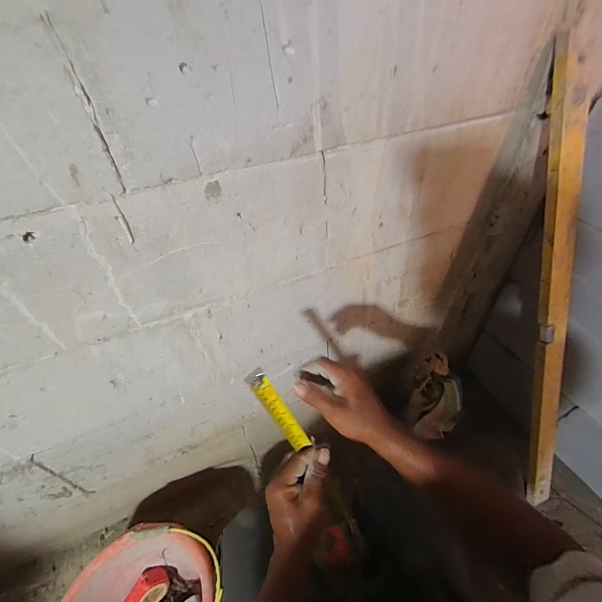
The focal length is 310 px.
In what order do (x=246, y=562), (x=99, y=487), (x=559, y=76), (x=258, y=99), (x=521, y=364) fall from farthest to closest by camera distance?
(x=521, y=364) → (x=99, y=487) → (x=246, y=562) → (x=559, y=76) → (x=258, y=99)

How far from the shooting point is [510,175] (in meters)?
0.60

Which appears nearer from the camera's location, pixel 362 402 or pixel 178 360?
pixel 362 402

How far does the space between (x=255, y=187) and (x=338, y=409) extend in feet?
1.00

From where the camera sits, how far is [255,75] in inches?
13.25

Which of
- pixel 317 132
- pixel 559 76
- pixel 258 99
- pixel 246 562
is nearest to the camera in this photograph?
pixel 258 99

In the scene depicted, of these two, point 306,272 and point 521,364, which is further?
point 521,364

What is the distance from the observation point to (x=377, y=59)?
1.227 feet

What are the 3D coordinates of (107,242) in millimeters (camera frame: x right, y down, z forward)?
(-241, -73, 380)

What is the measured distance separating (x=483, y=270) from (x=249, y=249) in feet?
2.01

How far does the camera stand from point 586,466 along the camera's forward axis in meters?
0.78

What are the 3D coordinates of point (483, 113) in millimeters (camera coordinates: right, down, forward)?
(289, -297, 484)

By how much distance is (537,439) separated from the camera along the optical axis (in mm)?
700

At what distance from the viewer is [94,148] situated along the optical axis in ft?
1.05

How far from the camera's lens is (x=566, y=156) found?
19.19 inches

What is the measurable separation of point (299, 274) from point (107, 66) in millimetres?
354

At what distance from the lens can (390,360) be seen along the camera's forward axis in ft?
2.87

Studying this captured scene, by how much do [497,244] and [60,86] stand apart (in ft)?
2.68

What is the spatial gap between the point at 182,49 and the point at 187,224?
184mm

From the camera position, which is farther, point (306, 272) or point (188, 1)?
point (306, 272)

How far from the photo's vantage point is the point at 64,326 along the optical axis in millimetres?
424

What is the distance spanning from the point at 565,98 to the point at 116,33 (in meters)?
0.60

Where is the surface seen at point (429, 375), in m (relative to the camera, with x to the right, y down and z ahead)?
(0.314, 0.182, 0.748)
